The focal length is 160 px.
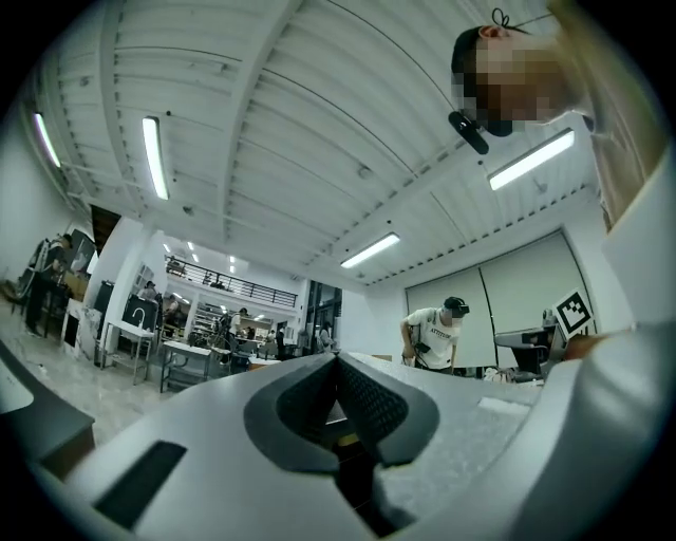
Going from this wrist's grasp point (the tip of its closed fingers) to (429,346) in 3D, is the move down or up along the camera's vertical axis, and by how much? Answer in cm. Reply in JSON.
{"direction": "down", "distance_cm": 69.8}

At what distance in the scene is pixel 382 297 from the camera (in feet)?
13.52

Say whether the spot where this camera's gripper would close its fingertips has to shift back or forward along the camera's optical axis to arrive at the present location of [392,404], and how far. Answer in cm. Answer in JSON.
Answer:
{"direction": "back", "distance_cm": 5.2}

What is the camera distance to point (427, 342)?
1.42 m

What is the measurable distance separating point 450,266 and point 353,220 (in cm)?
221.2

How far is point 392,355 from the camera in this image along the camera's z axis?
3438 mm

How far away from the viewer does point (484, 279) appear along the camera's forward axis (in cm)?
239.5

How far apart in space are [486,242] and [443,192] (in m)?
1.57

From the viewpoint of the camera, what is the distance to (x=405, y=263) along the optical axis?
3.41 meters

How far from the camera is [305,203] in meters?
2.09

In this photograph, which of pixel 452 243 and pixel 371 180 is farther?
pixel 452 243

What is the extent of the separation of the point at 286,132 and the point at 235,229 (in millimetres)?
2059

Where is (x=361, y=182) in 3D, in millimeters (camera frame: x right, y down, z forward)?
(275, -1066, 1750)

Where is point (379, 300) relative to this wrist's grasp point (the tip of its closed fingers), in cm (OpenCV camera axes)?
(109.2, 72.4, 406.9)

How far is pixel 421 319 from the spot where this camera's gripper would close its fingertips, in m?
1.67

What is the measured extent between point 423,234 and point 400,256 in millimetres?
760

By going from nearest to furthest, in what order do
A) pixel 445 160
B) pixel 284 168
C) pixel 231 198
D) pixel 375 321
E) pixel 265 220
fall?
pixel 445 160 < pixel 284 168 < pixel 231 198 < pixel 265 220 < pixel 375 321

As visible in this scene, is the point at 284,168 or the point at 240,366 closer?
the point at 284,168

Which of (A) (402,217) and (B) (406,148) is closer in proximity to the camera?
(B) (406,148)

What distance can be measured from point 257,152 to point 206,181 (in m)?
0.94

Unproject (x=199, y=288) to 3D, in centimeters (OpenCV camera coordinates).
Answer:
(-454.8, 56.5, 423.5)

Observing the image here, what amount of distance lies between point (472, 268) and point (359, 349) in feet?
11.42

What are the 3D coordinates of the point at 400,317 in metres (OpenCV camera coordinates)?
(1.464, 1.082, 3.557)

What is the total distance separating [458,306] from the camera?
3.920 feet

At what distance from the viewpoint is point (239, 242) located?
291.4cm

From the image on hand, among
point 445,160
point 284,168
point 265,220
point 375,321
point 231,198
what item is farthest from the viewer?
point 375,321

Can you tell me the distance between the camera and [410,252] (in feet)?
9.83
